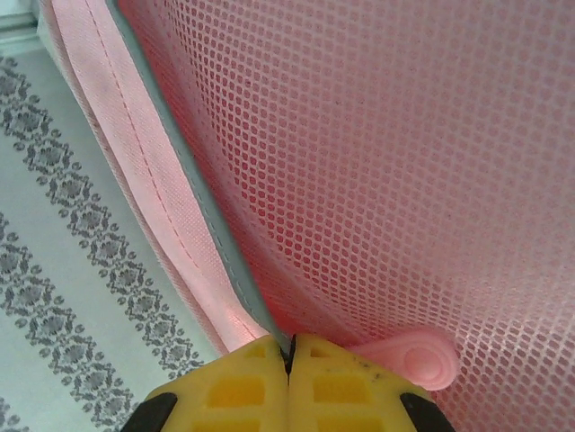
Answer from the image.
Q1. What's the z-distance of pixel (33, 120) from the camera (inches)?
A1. 22.2 in.

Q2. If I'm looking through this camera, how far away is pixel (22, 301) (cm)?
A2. 54.2 cm.

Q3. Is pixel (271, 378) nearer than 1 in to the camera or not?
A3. No.

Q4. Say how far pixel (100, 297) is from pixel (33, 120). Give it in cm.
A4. 31.1 cm.

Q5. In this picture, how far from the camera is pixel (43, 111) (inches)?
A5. 22.6 in.

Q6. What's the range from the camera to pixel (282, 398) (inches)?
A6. 2.4 in.

